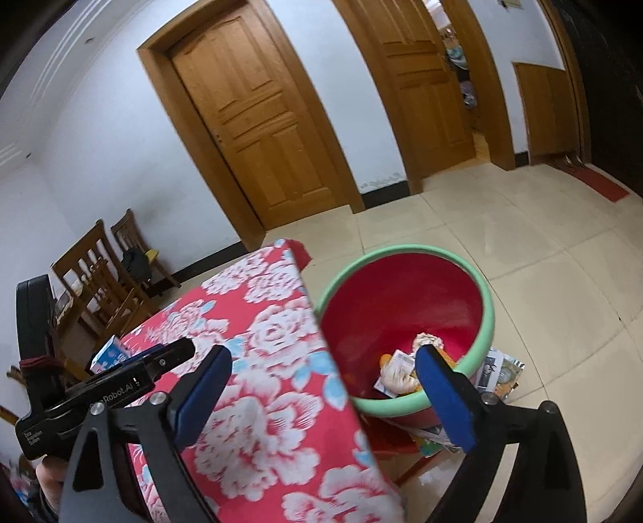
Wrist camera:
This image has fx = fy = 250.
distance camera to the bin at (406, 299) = 0.4m
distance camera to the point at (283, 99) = 1.4m
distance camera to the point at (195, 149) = 1.4m
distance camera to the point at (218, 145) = 1.7m
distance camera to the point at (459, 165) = 1.7m
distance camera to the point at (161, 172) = 1.5m
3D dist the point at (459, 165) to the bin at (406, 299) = 2.0m
